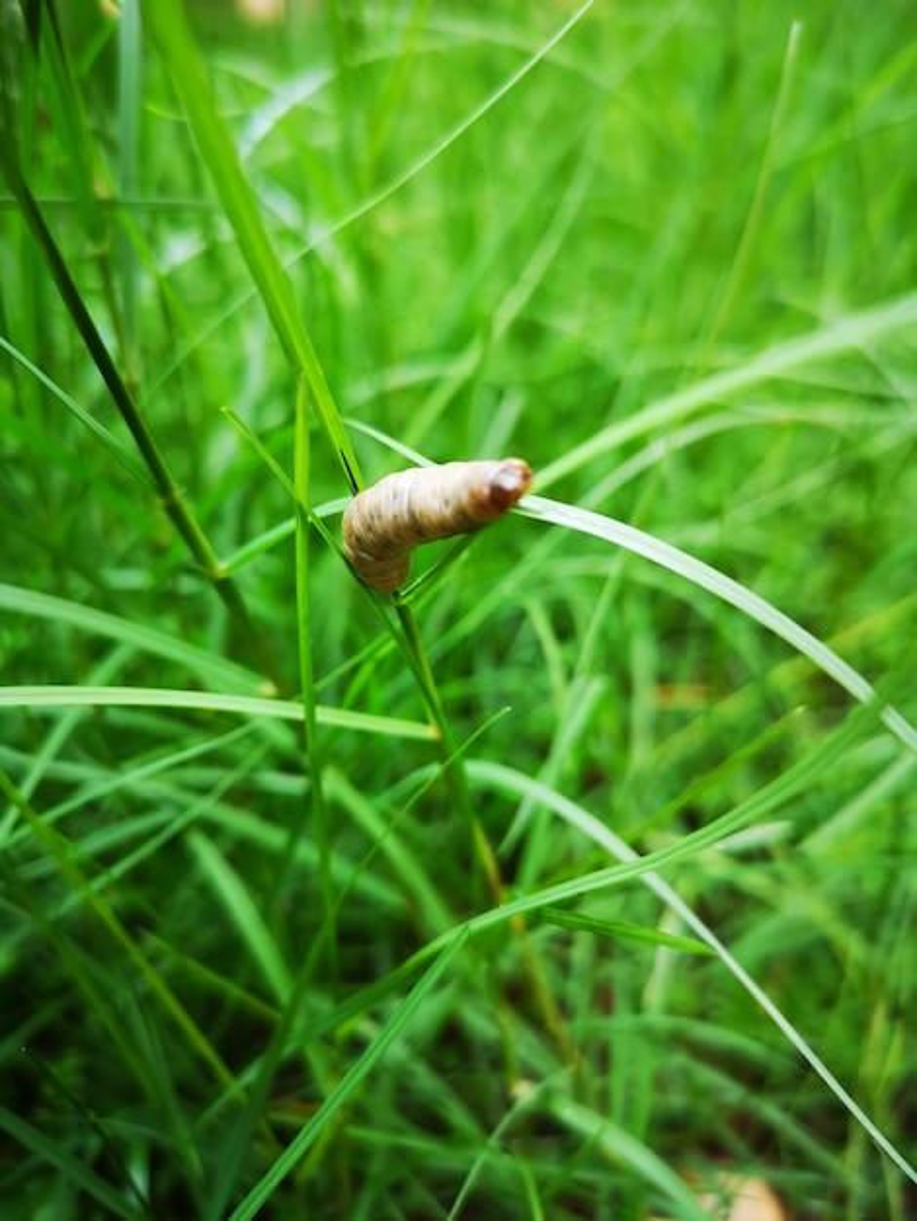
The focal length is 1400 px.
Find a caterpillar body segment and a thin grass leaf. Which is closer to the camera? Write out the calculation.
Caterpillar body segment: at (426, 513), depth ≈ 12.5 cm
Thin grass leaf: at (350, 1083), depth ≈ 15.3 cm
Compare the depths: 12.5 < 15.3
Closer: caterpillar body segment
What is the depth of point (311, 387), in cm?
13.2
